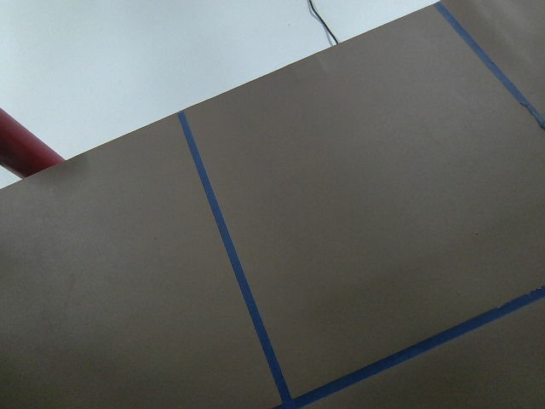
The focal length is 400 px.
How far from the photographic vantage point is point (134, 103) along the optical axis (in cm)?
72.6

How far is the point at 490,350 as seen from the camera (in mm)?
386

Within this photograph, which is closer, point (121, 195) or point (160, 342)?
point (160, 342)

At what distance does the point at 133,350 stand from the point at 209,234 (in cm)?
15.3

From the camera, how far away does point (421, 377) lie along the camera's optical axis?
38.6 centimetres

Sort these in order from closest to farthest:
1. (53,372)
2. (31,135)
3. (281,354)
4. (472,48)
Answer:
(281,354), (53,372), (472,48), (31,135)

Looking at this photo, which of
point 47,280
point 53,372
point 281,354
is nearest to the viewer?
point 281,354

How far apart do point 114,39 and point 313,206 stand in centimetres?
59.3

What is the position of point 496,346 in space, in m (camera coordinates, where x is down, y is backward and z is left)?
(0.137, -0.387, -0.219)

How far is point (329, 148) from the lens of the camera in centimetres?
50.2

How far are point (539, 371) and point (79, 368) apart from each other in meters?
0.473

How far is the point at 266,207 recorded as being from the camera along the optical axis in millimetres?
483

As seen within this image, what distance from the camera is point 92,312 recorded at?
463 millimetres

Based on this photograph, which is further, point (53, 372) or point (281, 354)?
point (53, 372)

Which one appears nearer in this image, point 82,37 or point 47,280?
point 47,280

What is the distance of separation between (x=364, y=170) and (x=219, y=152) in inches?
7.43

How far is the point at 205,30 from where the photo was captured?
0.766 m

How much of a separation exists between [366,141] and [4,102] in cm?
71.3

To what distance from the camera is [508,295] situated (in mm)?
404

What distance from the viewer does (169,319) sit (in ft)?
1.466

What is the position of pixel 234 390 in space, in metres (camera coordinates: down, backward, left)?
(0.189, -0.407, 0.039)

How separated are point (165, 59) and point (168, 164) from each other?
325 mm

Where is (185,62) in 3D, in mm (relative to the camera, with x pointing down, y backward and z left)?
(-270, -743, 165)
